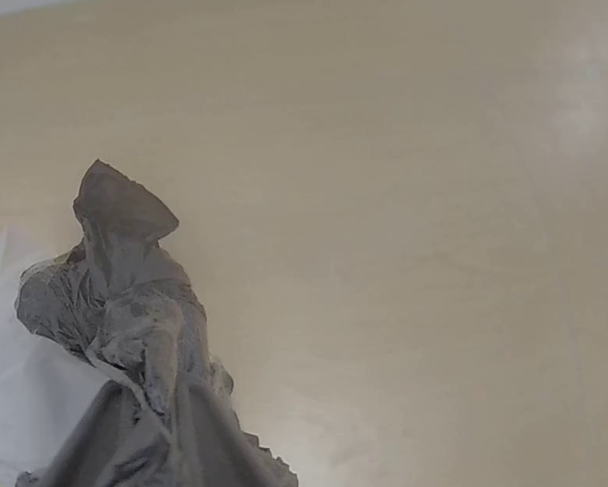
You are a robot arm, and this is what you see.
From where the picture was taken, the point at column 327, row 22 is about 0.61 meters away.
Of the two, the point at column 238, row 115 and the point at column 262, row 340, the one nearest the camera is the point at column 262, row 340.
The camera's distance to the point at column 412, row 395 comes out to 0.48 meters.
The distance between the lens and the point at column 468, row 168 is 0.57 meters.
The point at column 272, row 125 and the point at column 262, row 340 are 0.28 meters apart.
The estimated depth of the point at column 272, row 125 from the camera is 0.54 meters.
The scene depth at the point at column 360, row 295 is 0.50 meters.
